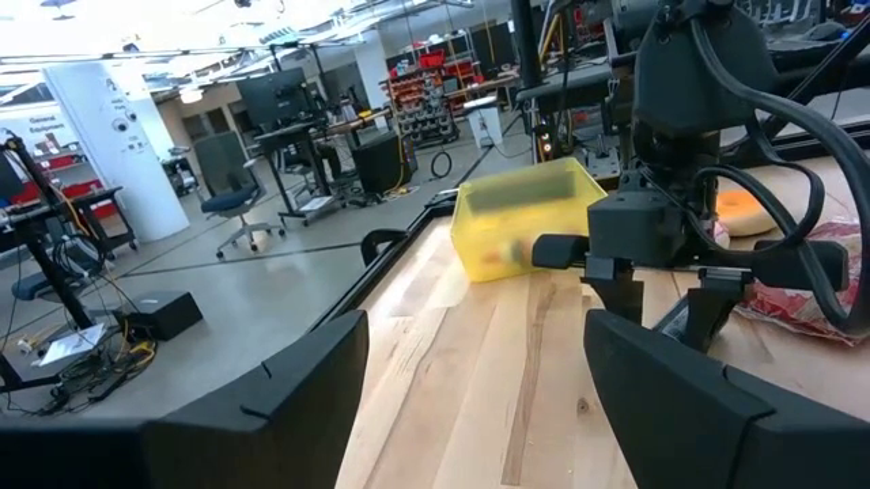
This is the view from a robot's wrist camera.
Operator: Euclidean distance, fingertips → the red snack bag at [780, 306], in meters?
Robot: 0.332 meters
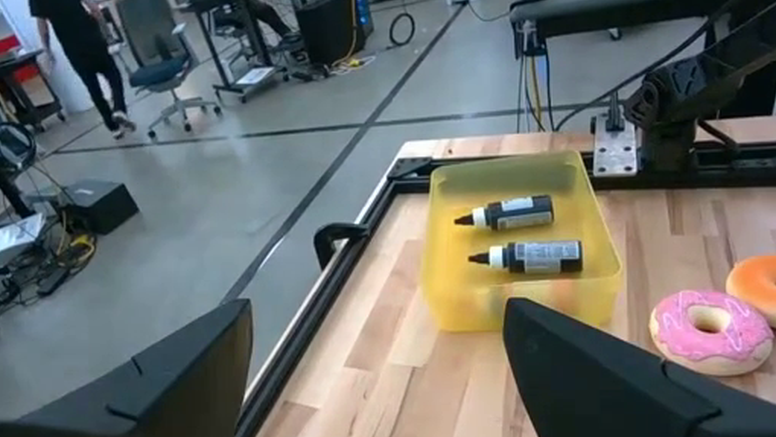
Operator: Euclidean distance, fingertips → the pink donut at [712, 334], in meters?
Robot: 0.430 meters
